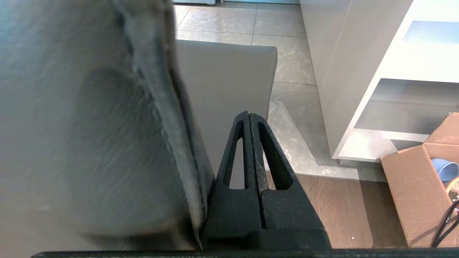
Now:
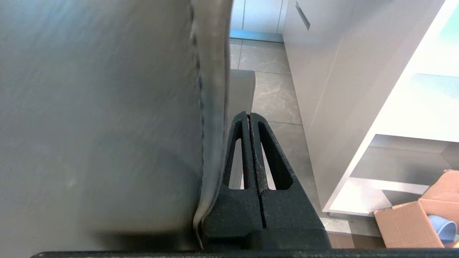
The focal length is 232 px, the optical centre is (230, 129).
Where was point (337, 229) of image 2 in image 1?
[346, 176]
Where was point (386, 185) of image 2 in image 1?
[394, 135]
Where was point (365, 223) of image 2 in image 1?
[372, 171]
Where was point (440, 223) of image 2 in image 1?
[442, 164]
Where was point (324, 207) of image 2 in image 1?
[334, 156]
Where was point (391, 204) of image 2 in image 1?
[397, 149]
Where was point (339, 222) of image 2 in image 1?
[348, 170]
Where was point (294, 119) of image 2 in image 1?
[308, 79]
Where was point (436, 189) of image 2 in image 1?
[440, 132]
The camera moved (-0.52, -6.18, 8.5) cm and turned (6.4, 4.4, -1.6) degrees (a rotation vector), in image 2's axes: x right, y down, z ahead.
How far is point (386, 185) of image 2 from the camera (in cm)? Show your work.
Match in image 1: (394, 135)
Lens distortion: small
With the camera's turn undone = (394, 135) rotated by (-6.4, -4.4, 1.6) degrees = (369, 164)
Shift in y = 164 - 185 = -21 px
Pixels from centre = 164 - 129 = 35 px
Depth = (focal length * move down - pixels from centre * move ahead) / shift = (232 * (-6.18) - 35 * 8.5) / (-21) = (-1433.76 - 297.5) / (-21) = -1731.26 / (-21) = 82.4 cm
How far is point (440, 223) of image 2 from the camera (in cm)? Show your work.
Match in image 1: (442, 164)
Lens distortion: small
With the camera's turn undone = (442, 164) rotated by (-6.4, -4.4, 1.6) degrees = (415, 193)
Shift in y = 193 - 223 = -30 px
Pixels from centre = 193 - 129 = 64 px
Depth = (focal length * move down - pixels from centre * move ahead) / shift = (232 * (-6.18) - 64 * 8.5) / (-30) = (-1433.76 - 544) / (-30) = -1977.76 / (-30) = 65.9 cm
